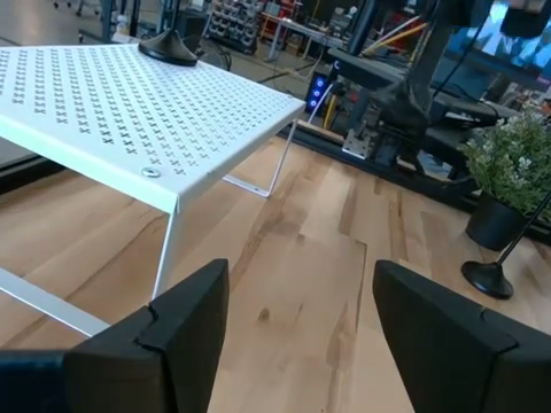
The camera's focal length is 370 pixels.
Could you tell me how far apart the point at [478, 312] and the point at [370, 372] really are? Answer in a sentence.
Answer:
The distance from the point at [478, 312] to the point at [370, 372] is 21.7 cm.
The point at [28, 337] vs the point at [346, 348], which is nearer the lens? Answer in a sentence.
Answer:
Between the point at [28, 337] and the point at [346, 348], the one closer to the camera is the point at [28, 337].
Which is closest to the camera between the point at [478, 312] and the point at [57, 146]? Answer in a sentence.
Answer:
Looking at the point at [478, 312] and the point at [57, 146], what sits nearer the lens is the point at [478, 312].
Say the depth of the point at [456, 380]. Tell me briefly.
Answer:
The depth of the point at [456, 380] is 6.8 cm.
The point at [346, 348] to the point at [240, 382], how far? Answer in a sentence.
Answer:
The direct distance between the point at [346, 348] and the point at [240, 382] works out to 8.8 cm.
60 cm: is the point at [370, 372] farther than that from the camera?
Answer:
no
